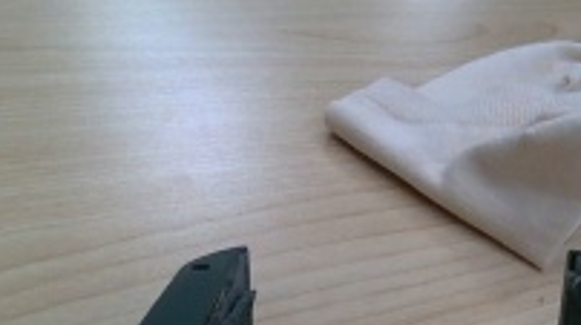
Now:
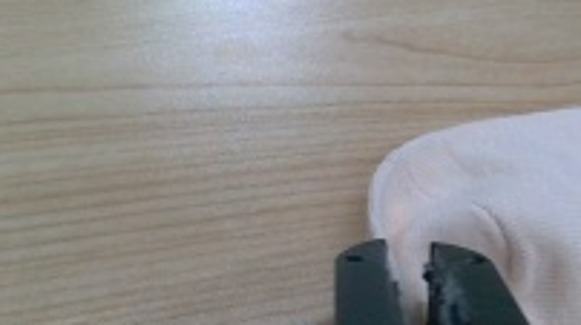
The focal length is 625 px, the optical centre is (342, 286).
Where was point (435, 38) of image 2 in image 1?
[338, 33]
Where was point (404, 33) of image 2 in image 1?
[318, 30]
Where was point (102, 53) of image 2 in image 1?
[137, 34]
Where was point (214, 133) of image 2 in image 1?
[207, 69]
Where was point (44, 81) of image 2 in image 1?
[105, 45]
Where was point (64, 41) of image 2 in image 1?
[114, 29]
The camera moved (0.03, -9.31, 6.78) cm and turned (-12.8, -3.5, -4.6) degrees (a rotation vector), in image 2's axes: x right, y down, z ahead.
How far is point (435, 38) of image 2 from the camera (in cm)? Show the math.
In image 1: (338, 33)
Lens distortion: small
Corrected for the turn = (338, 33) rotated by (12.8, 3.5, 4.6) degrees = (407, -148)
Parallax in y = -148 - 38 = -186 px
Pixels from centre = -148 - 286 = -434 px
Depth = (focal length * move down - pixels from centre * move ahead) / parallax = (625 * (-9.31) - (-434) * 6.78) / (-186) = (-5818.75 - (-2942.52)) / (-186) = -2876.23 / (-186) = 15.5 cm
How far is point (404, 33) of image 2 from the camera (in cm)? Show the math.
In image 1: (318, 30)
Lens distortion: small
Corrected for the turn = (318, 30) rotated by (12.8, 3.5, 4.6) degrees = (385, -153)
Parallax in y = -153 - 33 = -186 px
Pixels from centre = -153 - 286 = -439 px
Depth = (focal length * move down - pixels from centre * move ahead) / parallax = (625 * (-9.31) - (-439) * 6.78) / (-186) = (-5818.75 - (-2976.42)) / (-186) = -2842.33 / (-186) = 15.3 cm
